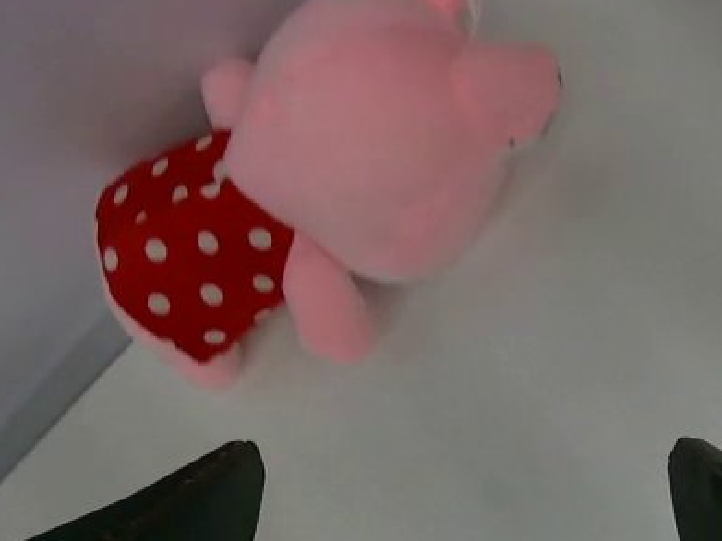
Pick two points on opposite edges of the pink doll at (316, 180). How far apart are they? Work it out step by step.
Real size ≈ 16.7 cm
Edge pixels: (161, 347), (479, 8)
Size in pixels = √((479 − 161)² + (347 − 8)²) = 465 px
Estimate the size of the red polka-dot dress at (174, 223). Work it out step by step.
Real size ≈ 7.3 cm
Edge pixels: (136, 165), (246, 331)
Size in pixels = √((246 − 136)² + (331 − 165)²) = 199 px
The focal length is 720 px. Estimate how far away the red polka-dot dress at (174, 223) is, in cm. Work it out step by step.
Depth = focal length × real size / size in pixels = 720 × 7.3 / 199 = 26.4 cm
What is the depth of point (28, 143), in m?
0.24
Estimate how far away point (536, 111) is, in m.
0.22
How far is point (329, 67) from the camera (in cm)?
22.3
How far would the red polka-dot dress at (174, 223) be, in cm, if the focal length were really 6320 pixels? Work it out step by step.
Depth = focal length × real size / size in pixels = 6320 × 7.3 / 199 = 231.8 cm
